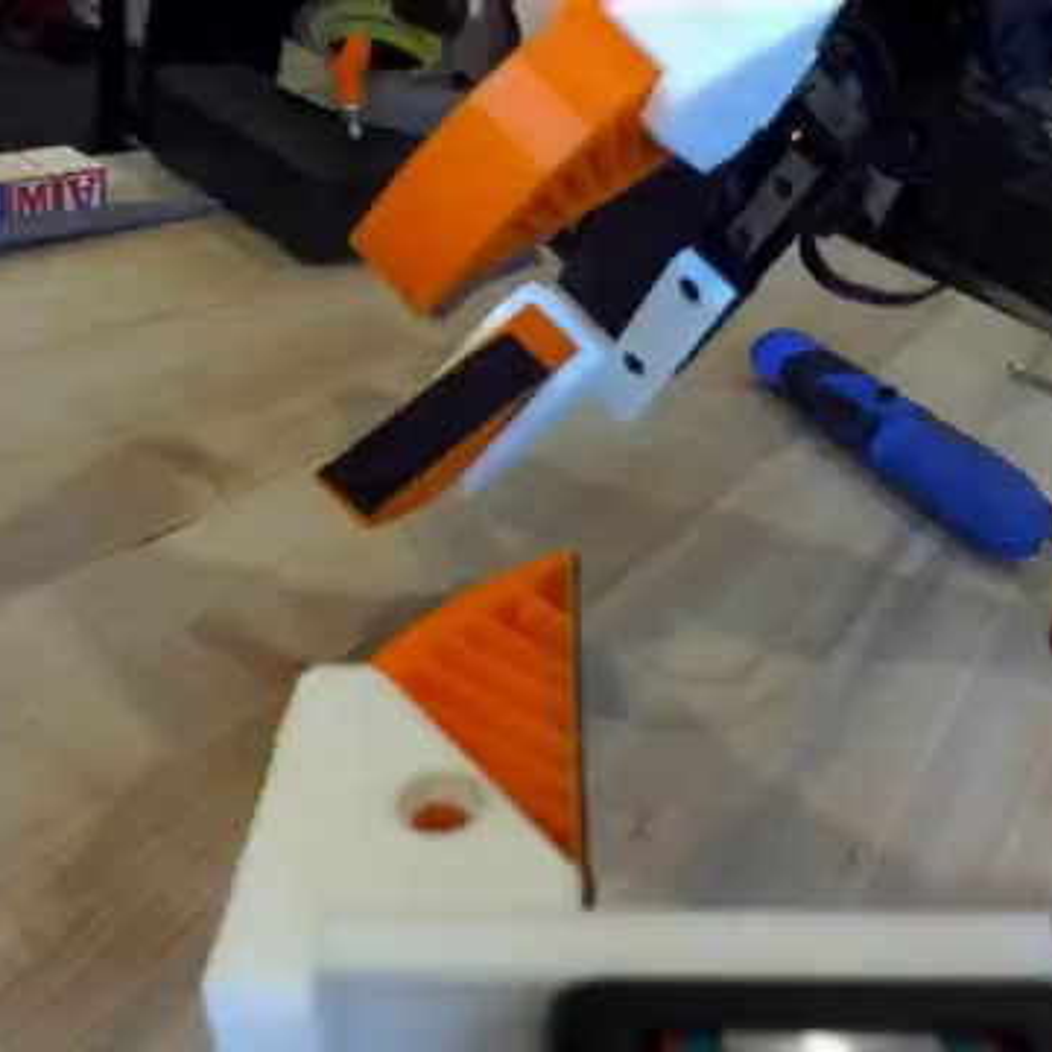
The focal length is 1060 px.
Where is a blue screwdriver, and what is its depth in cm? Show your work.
Position in the image: (942, 469)
Edges: (887, 483), (933, 415)
Apparent span = √((933 − 887)² + (483 − 415)²) = 82 px
True span ≈ 4.4 cm
Depth = focal length × true span / apparent span = 1060 × 4.4 / 82 = 56.9 cm
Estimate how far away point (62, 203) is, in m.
0.575
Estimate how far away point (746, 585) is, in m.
0.488
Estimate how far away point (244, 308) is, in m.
0.567
